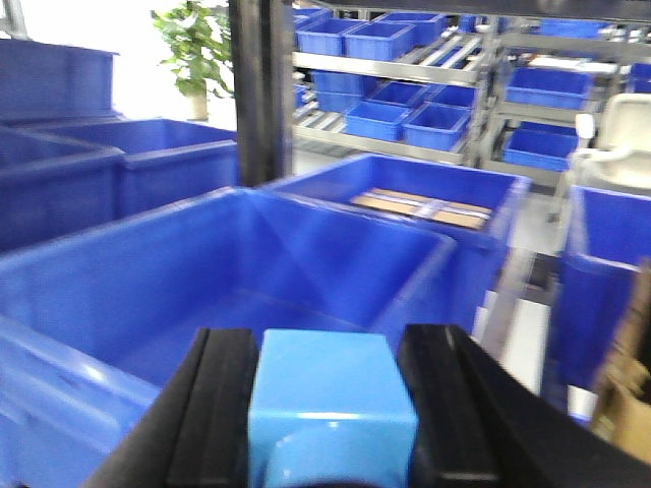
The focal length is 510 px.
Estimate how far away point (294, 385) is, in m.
0.094
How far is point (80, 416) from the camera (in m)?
0.321
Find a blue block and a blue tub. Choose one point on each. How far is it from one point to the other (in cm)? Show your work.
Blue block: pixel (331, 397), depth ≈ 9.2 cm
Blue tub: pixel (608, 234), depth ≈ 92.5 cm
Offset in the image plane ≈ 51.8 cm
Depth offset = 92.5 - 9.2 = 83.3 cm
Total distance = √(offset in the image plane² + depth offset²) = √(51.8² + 83.3²) = 98.1 cm
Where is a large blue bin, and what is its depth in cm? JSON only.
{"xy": [478, 259], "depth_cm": 62.1}
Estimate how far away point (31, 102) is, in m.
1.124
